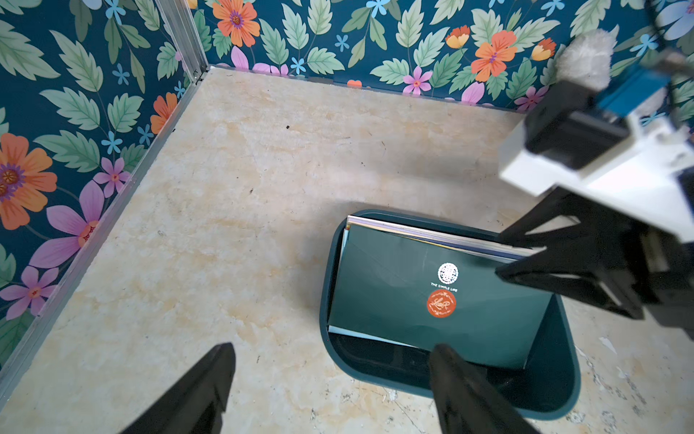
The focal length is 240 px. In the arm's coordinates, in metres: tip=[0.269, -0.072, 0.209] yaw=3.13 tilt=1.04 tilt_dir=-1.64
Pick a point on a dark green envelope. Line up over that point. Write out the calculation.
Dark green envelope: at (389, 266)
Where the gripper would land: (321, 372)
Gap right in the image ≈ 0.061 m
Gap up in the image ≈ 0.082 m
Image right, in the arm's axes = (cos(yaw), sin(yaw)) = (cos(3.13), sin(3.13)) = (-1.000, 0.012)
Image up, in the arm's axes = (-sin(yaw), cos(yaw)) = (-0.012, -1.000)
Move = gap right × image right + gap up × image up = 0.061 × (-1.000, 0.012) + 0.082 × (-0.012, -1.000) = (-0.062, -0.081) m
New position = tip + move = (0.269, -0.072) + (-0.062, -0.081) = (0.207, -0.153) m
Distance to move = √((-0.062)² + (-0.081)²) = 0.102 m
Lined up already (within 0.02 m)? 0.102 ≥ 0.02, so no
